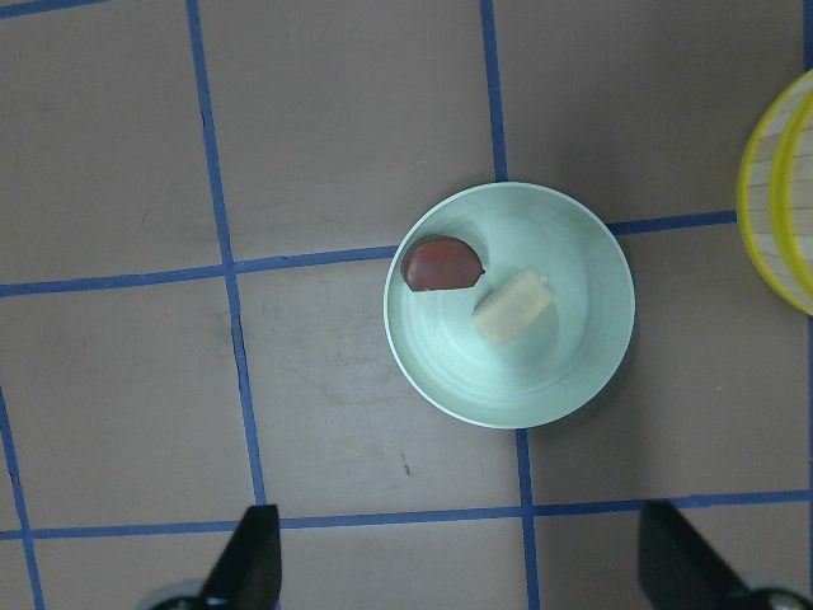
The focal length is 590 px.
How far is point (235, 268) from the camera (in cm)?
51.4
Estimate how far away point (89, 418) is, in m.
0.546
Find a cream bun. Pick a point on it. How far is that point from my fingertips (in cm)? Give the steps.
Where the fingertips would meet: at (455, 518), depth ≈ 16.0 cm
Cream bun: at (513, 306), depth ≈ 47.7 cm
Forward = object depth - fingertip depth = 47.7 - 16.0 = 31.7 cm
Right of the fingertips ≈ 7.2 cm
Down from the fingertips ≈ -5.8 cm
Distance = sqrt(forward^2 + right^2 + down^2) = sqrt(31.7^2 + 7.2^2 + (-5.8)^2) = 33.0 cm
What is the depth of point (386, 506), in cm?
53.1
